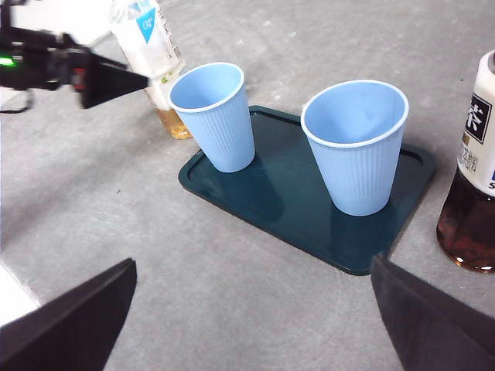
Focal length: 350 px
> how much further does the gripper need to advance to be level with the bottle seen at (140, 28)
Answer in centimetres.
That'd be 31.9 cm.
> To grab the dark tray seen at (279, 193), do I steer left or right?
Pretty sure it's right.
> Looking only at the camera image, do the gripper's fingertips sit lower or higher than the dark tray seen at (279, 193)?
The gripper's fingertips are lower in the camera image.
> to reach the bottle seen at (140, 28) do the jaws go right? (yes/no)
no
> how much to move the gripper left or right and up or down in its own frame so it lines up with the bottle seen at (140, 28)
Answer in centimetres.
The sideways and vertical offset from the gripper's axis to the bottle seen at (140, 28) is 12.5 cm to the left and 9.2 cm up.
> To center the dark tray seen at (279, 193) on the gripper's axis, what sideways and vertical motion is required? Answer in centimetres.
Move 2.8 cm to the right and 7.8 cm down.
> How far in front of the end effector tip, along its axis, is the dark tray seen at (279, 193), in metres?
Approx. 0.253 m.
